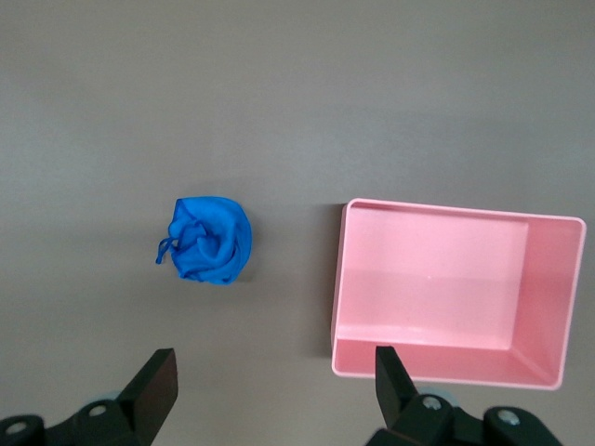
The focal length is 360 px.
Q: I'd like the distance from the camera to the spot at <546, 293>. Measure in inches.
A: 21.1 inches.
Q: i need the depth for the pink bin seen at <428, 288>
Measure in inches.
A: 22.9 inches.
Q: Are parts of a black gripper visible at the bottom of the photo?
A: Yes, on both sides.
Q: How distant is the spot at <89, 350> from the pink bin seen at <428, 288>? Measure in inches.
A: 22.1 inches.
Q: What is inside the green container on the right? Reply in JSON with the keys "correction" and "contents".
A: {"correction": "The container on the right is pink, not green.", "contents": "nothing"}
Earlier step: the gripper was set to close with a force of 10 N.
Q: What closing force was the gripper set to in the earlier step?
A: 10 N
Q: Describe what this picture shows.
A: A bunched-up blue fabric item and an empty pink rectangular container rest on a plain grey surface, with black gripper fingers at the bottom edge.
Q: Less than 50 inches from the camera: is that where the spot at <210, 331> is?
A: Yes.
